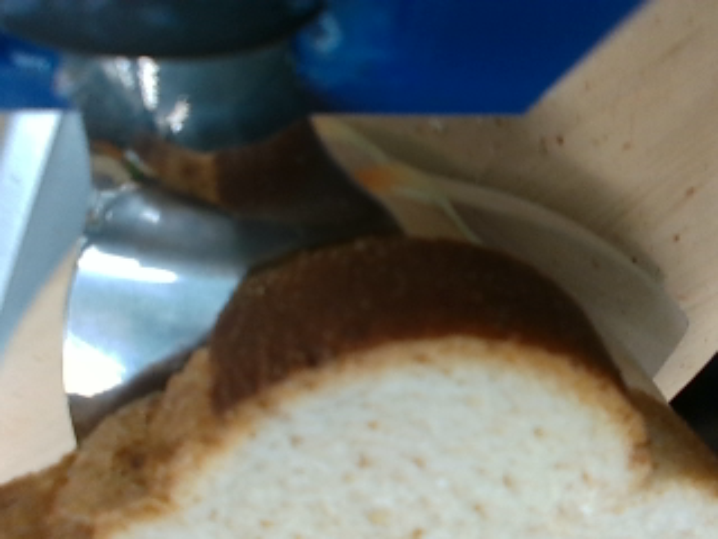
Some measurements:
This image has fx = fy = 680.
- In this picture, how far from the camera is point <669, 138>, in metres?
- Close to 0.142 metres.
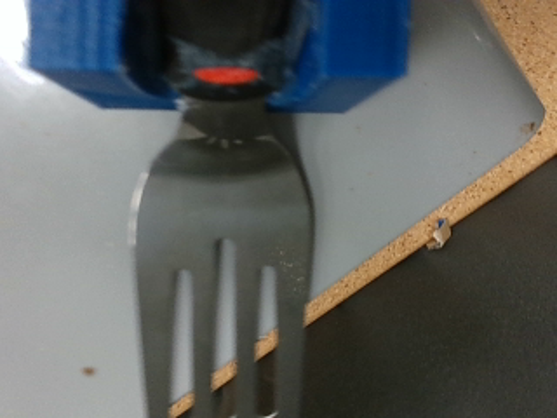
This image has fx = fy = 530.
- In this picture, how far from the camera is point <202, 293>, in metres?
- Close to 0.134 metres.
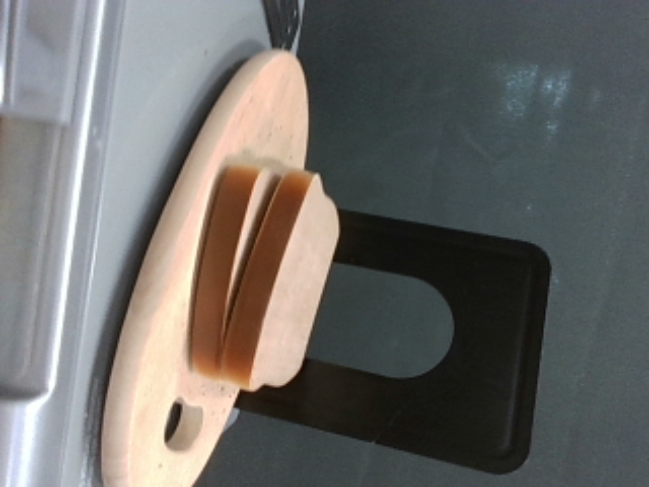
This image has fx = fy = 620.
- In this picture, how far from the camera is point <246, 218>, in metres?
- Close to 0.220 metres.
